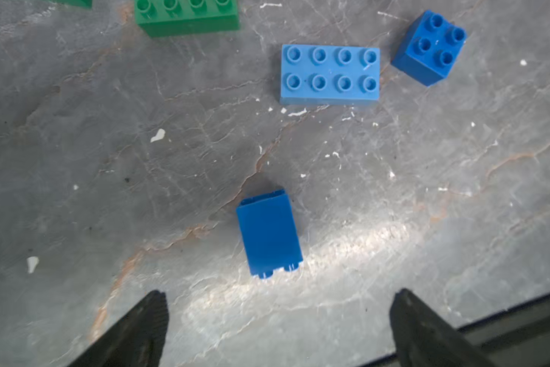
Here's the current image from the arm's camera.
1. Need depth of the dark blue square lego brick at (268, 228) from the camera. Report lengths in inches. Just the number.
5.8
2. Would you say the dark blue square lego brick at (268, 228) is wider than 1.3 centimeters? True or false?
true
